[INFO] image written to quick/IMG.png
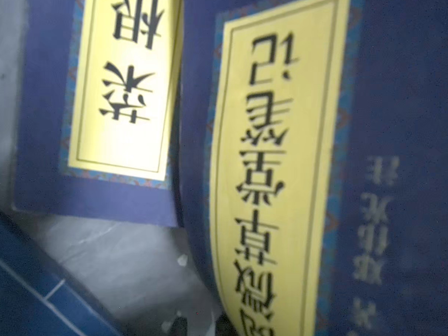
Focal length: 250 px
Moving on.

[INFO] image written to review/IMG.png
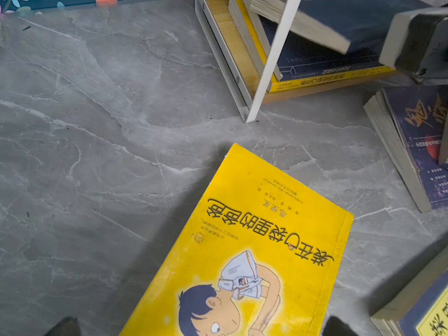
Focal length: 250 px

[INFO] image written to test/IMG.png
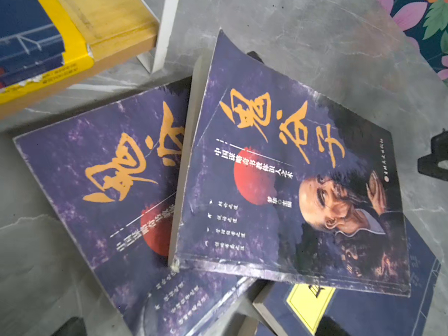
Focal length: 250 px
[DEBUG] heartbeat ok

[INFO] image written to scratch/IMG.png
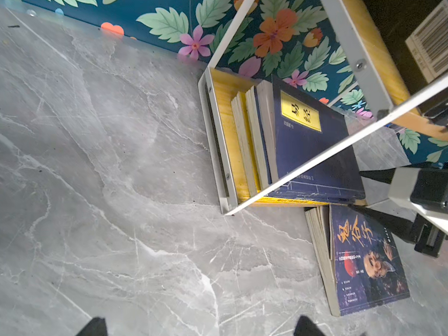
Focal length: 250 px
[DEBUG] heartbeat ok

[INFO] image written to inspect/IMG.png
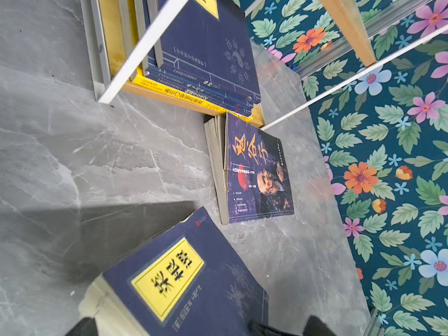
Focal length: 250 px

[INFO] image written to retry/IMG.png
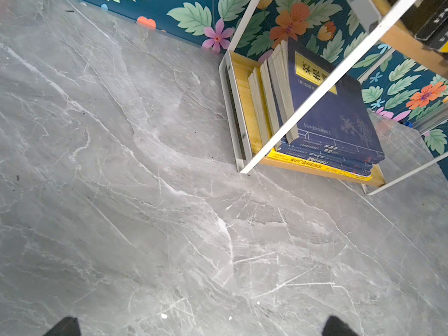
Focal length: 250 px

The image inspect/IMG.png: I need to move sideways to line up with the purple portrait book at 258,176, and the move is 98 mm to the right.
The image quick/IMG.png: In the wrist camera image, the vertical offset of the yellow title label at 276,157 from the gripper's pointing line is 71 mm up.
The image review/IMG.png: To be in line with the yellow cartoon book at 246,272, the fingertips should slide 41 mm to the right.
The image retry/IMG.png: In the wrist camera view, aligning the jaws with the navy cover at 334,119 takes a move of 186 mm to the right and 16 mm up.
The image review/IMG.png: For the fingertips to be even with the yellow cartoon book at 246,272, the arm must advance 104 mm.
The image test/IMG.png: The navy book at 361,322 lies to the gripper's right.
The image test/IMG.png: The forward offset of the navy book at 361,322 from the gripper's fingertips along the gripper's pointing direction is 68 mm.
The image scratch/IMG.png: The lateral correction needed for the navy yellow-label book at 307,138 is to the right.
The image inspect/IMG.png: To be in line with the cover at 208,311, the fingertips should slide 6 mm to the right.
